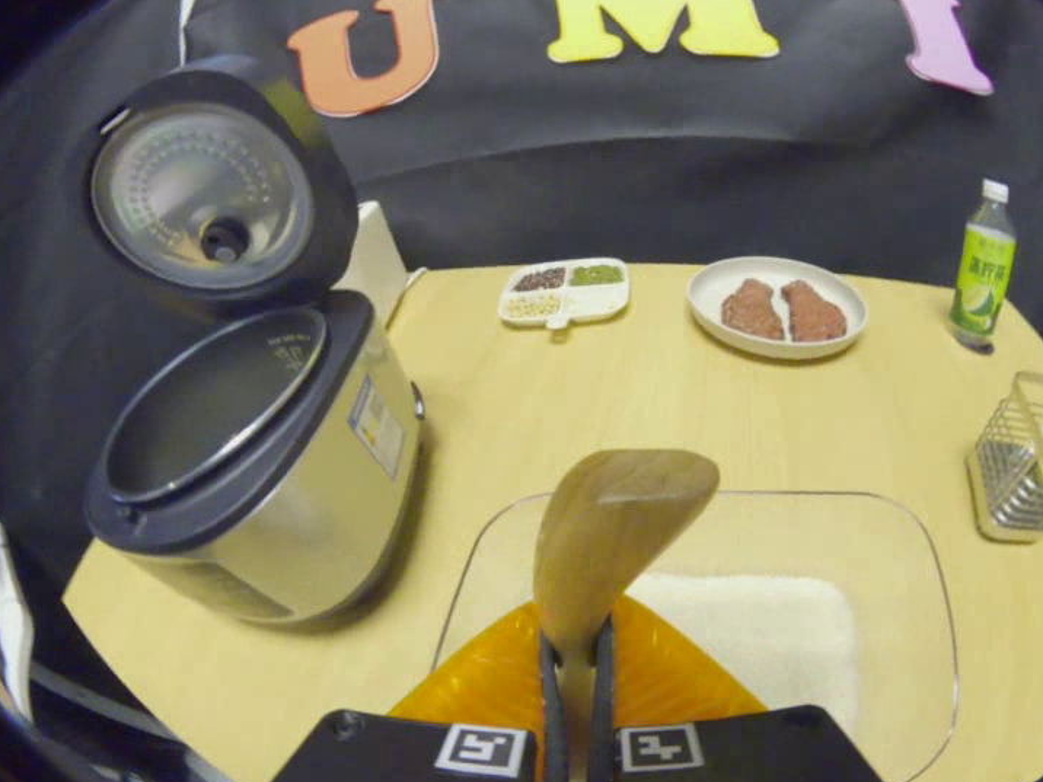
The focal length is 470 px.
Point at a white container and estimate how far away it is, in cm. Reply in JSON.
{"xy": [557, 306], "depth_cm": 53.3}
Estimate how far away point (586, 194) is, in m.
0.668
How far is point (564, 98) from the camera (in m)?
0.560
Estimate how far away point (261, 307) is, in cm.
28.1
